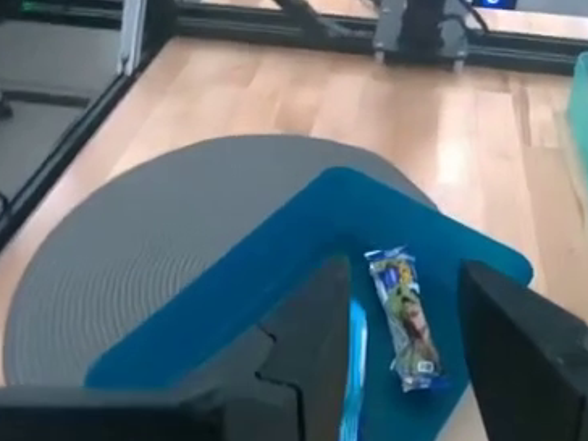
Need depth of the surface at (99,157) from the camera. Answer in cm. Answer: 56.2 centimetres
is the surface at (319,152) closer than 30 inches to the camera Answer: Yes
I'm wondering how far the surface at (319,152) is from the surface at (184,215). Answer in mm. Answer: 154 millimetres
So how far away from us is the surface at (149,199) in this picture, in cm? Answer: 51.0 centimetres
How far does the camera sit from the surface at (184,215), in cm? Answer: 49.4 centimetres
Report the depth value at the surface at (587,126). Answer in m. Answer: 0.522 metres
